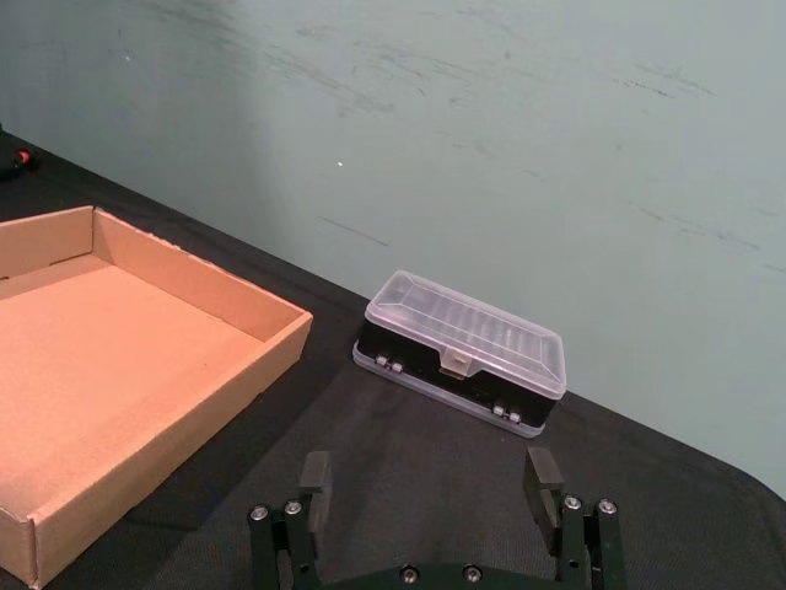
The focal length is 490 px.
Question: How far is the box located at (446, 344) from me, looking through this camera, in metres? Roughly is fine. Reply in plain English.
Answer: The distance from the camera to the box located at (446, 344) is 0.35m.

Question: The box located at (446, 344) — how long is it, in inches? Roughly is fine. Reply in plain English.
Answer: The actual length of the box located at (446, 344) is close to 6in.

